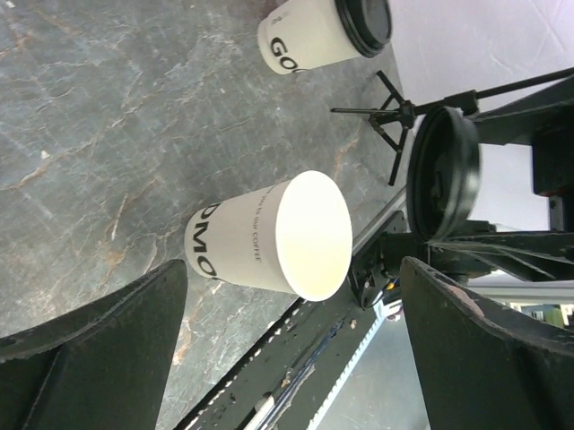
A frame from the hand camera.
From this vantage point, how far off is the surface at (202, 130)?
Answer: That's 338 millimetres.
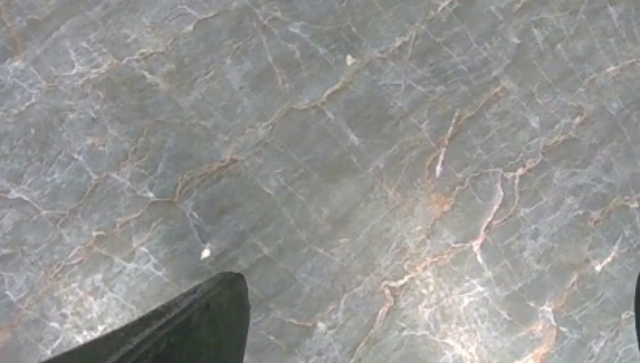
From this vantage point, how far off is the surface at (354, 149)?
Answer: That's 310 millimetres.
